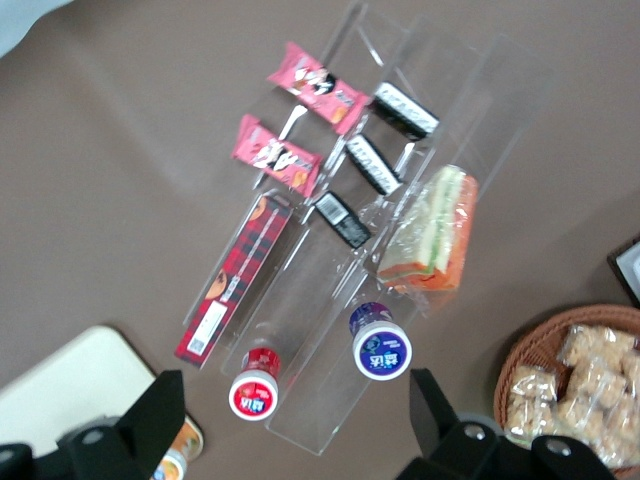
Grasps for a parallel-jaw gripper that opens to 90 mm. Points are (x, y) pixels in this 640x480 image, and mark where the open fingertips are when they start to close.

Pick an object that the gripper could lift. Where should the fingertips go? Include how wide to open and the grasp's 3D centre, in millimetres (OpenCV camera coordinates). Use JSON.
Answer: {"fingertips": [[352, 180], [386, 150]], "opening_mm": 52, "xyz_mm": [53, -88, 451]}

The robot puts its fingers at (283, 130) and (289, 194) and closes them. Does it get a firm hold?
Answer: No

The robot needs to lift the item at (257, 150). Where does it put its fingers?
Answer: [[260, 173], [283, 136]]

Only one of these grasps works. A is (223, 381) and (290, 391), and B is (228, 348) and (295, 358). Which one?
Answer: A

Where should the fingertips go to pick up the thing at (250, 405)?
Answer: [[226, 376], [287, 393]]

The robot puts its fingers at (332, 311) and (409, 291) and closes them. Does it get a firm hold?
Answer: No

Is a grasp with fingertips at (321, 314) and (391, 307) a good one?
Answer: No

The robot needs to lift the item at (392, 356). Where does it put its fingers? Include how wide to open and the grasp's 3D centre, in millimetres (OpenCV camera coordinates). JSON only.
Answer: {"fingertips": [[343, 353], [413, 328]], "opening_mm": 76, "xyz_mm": [55, 102, 393]}

